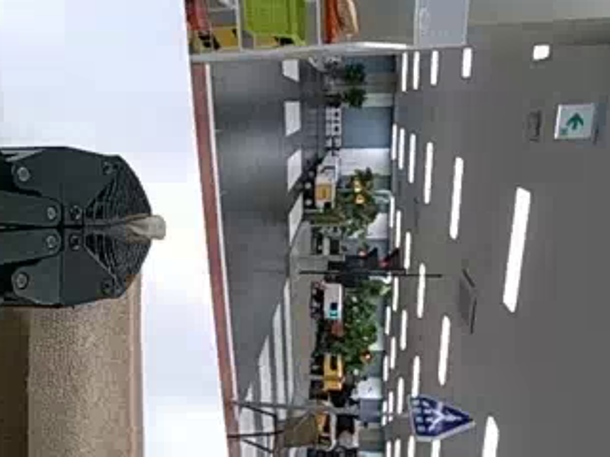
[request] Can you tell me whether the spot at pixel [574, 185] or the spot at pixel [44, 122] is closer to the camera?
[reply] The spot at pixel [44, 122], it seems.
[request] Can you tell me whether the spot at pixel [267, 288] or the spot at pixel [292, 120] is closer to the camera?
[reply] The spot at pixel [267, 288], it seems.
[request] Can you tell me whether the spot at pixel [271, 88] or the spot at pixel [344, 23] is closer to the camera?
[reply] The spot at pixel [344, 23], it seems.
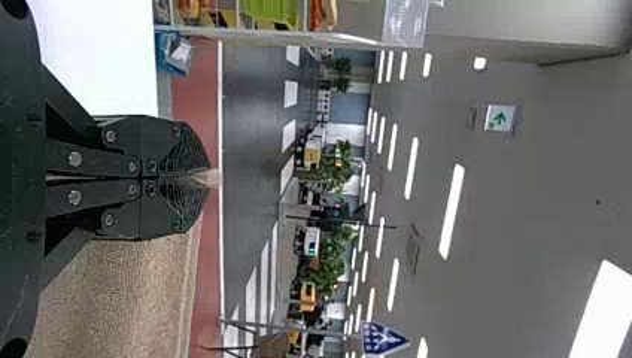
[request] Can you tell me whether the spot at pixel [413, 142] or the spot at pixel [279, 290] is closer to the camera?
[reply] The spot at pixel [413, 142], it seems.
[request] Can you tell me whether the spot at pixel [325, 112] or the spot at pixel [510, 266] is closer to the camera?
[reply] The spot at pixel [510, 266], it seems.
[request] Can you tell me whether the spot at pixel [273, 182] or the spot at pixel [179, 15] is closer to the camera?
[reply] The spot at pixel [179, 15], it seems.
